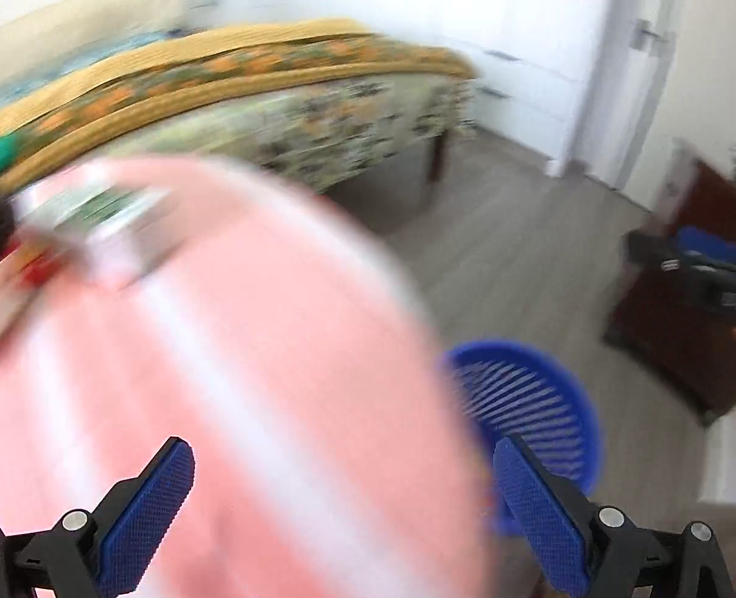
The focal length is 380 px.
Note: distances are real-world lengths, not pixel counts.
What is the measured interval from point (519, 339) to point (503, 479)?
80.3 cm

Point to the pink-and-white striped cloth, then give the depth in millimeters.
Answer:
(224, 419), 142 millimeters

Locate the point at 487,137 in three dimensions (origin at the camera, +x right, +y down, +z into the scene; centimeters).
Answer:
(63.1, -85.3, 176.2)

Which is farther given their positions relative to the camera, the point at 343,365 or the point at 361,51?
the point at 361,51

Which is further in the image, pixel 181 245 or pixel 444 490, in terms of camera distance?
pixel 181 245

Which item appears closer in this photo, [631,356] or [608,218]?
[631,356]

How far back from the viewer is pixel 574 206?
143.4 cm

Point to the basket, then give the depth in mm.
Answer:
(584, 419), 410 mm

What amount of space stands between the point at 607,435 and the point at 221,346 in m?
0.830

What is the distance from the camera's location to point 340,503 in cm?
12.3

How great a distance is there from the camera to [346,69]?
705 millimetres

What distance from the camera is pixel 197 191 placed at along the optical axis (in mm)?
275

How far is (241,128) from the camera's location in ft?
1.877

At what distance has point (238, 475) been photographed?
125 millimetres

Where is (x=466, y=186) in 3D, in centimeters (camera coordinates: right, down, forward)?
(37.9, -44.1, 136.7)

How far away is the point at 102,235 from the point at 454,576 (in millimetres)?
240

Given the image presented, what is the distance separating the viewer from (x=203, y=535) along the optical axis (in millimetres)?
105

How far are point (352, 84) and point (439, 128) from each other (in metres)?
0.437

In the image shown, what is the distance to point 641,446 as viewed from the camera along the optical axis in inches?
25.43
